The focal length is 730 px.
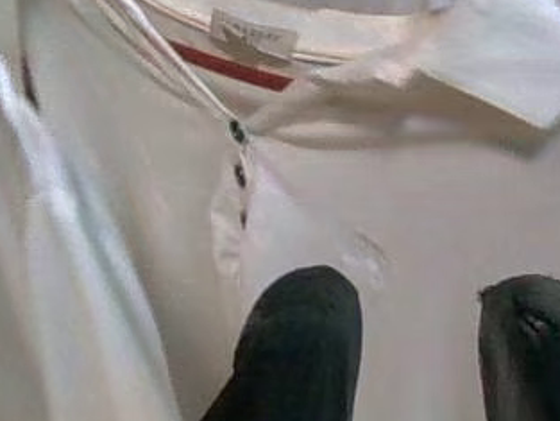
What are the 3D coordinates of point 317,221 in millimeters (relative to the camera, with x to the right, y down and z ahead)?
(16, 5, 310)

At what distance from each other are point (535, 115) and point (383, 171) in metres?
0.075

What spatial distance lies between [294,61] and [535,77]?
0.109 m

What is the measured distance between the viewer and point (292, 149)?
0.996ft

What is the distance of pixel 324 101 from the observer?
28.0 cm

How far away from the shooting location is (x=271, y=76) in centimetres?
30.8

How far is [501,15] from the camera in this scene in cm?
22.2

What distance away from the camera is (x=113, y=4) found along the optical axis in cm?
32.6

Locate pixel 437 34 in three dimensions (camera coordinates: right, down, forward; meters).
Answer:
(0.050, -0.055, 0.232)

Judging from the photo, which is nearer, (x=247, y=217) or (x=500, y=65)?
(x=500, y=65)

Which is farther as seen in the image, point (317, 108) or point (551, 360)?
point (317, 108)

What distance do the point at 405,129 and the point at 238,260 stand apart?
0.353 ft

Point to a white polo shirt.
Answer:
[390, 181]

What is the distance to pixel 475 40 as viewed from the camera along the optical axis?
22.7 centimetres

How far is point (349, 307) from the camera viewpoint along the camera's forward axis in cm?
9.1

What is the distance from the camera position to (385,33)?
270 millimetres

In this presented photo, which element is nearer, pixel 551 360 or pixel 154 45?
pixel 551 360
